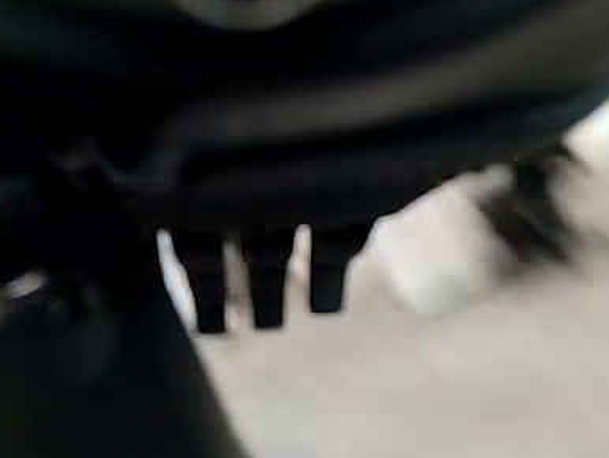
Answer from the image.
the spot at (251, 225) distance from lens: 7.3 cm
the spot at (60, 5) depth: 4.8 cm
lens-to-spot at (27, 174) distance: 5.8 cm
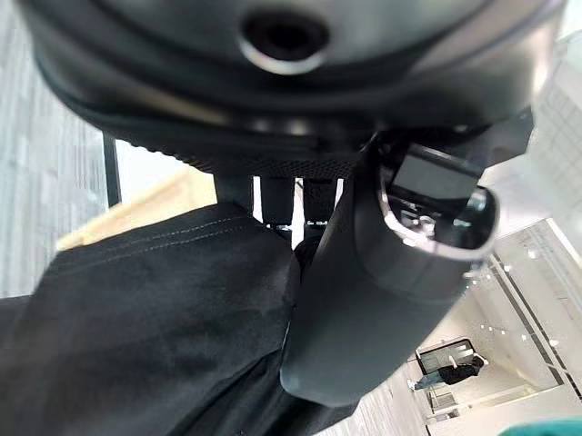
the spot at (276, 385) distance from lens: 10.3 cm
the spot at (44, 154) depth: 74.8 cm
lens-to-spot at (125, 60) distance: 4.4 cm
